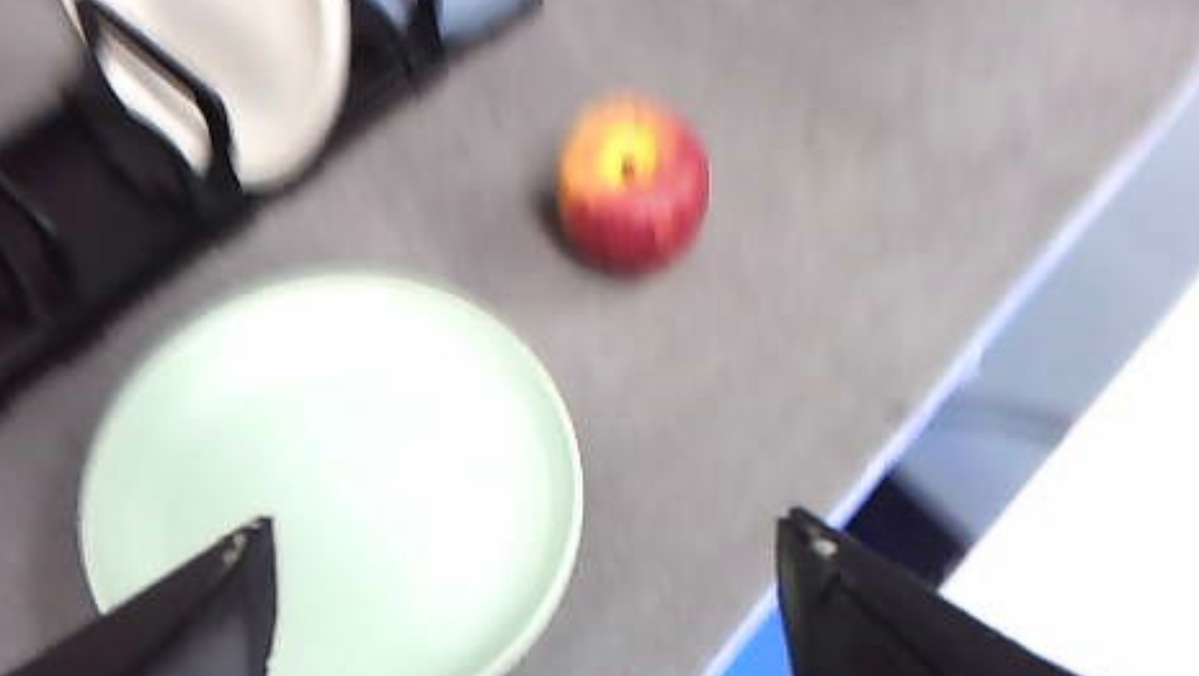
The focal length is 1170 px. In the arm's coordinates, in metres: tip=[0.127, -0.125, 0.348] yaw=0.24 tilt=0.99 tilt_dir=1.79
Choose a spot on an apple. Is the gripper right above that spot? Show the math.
Apple: at (633, 184)
Where the gripper would land: below the image
Error right in the image ≈ 0.055 m
Error up in the image ≈ 0.302 m
Image right, in the arm's axes = (cos(yaw), sin(yaw)) = (cos(0.24), sin(0.24)) = (0.971, 0.238)
Image up, in the arm's axes = (-sin(yaw), cos(yaw)) = (-0.238, 0.971)
Move = error right × image right + error up × image up = 0.055 × (0.971, 0.238) + 0.302 × (-0.238, 0.971) = (-0.018, 0.306) m
New position = tip + move = (0.127, -0.125) + (-0.018, 0.306) = (0.109, 0.181) m
Distance to move = √((-0.018)² + 0.306²) = 0.307 m
Lined up (within 0.02 m)? 0.307 ≥ 0.02, so no
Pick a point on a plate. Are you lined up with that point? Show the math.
Plate: at (333, 499)
Where the gripper would land: below the image
Error right in the image ≈ -0.073 m
Error up in the image ≈ 0.175 m
Image right, in the arm's axes = (cos(yaw), sin(yaw)) = (cos(0.24), sin(0.24)) = (0.971, 0.238)
Image up, in the arm's axes = (-sin(yaw), cos(yaw)) = (-0.238, 0.971)
Move = error right × image right + error up × image up = -0.073 × (0.971, 0.238) + 0.175 × (-0.238, 0.971) = (-0.113, 0.153) m
New position = tip + move = (0.127, -0.125) + (-0.113, 0.153) = (0.014, 0.028) m
Distance to move = √((-0.113)² + 0.153²) = 0.190 m
Lined up (within 0.02 m)? 0.190 ≥ 0.02, so no
